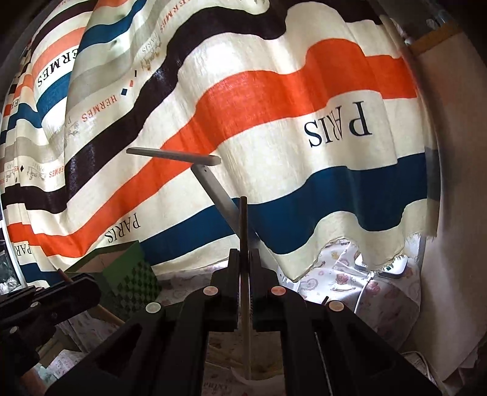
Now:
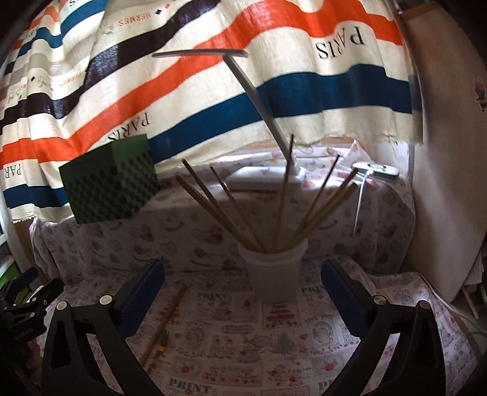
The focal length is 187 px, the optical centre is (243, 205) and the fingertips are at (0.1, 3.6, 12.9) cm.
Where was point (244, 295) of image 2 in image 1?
[243, 388]
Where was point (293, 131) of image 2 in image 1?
[278, 262]
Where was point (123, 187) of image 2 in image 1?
[124, 306]
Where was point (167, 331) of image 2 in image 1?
out of view
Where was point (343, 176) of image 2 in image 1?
[342, 281]
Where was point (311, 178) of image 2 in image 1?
[306, 286]
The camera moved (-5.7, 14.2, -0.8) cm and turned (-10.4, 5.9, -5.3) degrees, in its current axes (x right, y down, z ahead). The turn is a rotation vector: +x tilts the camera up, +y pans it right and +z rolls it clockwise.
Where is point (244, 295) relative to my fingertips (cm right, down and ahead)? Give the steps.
In image 1: (243, 388)
Lens distortion: too large to triangulate
Estimated depth ≈ 28.2 cm
Right of the camera ≈ 0.2 cm
Down from the camera ≈ 14.7 cm
Offset = (right, down, depth) - fingertips = (0.2, 14.7, 28.2) - (0.1, 3.6, 12.9) = (0.1, 11.1, 15.3) cm
Would the fingertips close on that exact spot? no
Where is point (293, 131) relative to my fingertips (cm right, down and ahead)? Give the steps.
In image 1: (278, 262)
Lens distortion: too large to triangulate
Estimated depth ≈ 25.0 cm
Right of the camera ≈ 7.3 cm
Down from the camera ≈ -10.7 cm
Offset = (right, down, depth) - fingertips = (7.3, -10.7, 25.0) - (0.1, 3.6, 12.9) = (7.2, -14.3, 12.1) cm
Would the fingertips close on that exact spot? no
